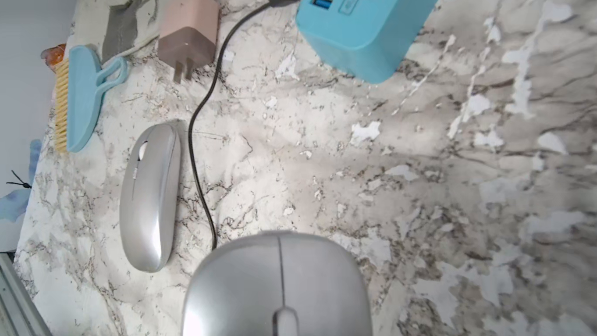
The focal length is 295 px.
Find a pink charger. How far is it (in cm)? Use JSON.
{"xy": [187, 32], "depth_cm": 20.9}
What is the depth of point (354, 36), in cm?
12.8
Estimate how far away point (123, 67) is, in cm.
29.5
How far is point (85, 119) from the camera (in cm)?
33.5
